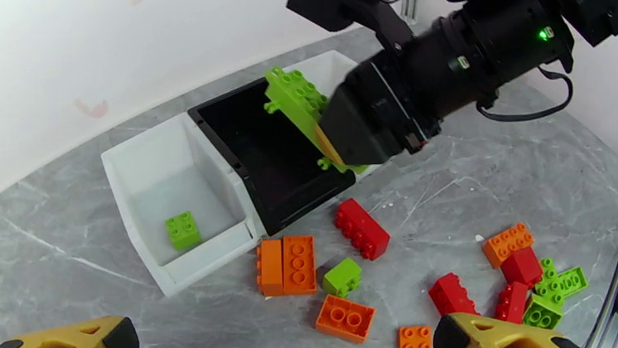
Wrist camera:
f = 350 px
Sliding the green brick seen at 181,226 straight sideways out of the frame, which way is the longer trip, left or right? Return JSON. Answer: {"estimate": "right"}
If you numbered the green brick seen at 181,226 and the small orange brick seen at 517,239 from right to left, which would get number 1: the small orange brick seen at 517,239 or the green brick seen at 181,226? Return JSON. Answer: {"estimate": "the small orange brick"}
